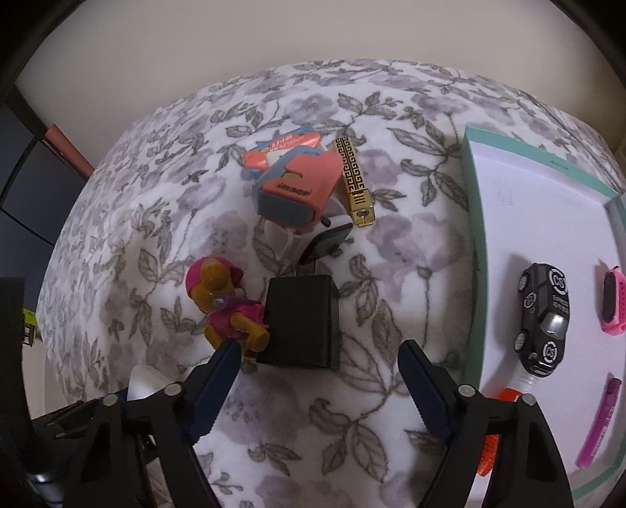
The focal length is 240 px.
Estimate the camera's range to the spot at pixel (357, 124).
[A] 129 mm
[B] 49 mm
[C] 80 mm
[D] 208 mm
Answer: D
Looking at this photo, what's the depth of the spot at pixel (404, 472)?
[A] 464 mm
[B] 218 mm
[C] 102 mm
[D] 990 mm
Answer: C
Tell me the distance from the camera to the spot at pixel (299, 137).
[A] 188 mm
[B] 87 mm
Answer: A
depth of the spot at pixel (357, 395)
[A] 256 mm
[B] 64 mm
[C] 128 mm
Answer: C
How far away does the spot at pixel (315, 192) sit from the point where this was shot?
[A] 66 mm
[B] 116 mm
[C] 205 mm
Answer: B
Depth-wise, the spot at pixel (267, 167) or the spot at pixel (145, 110): which comes first?
[A] the spot at pixel (145, 110)
[B] the spot at pixel (267, 167)
Answer: B
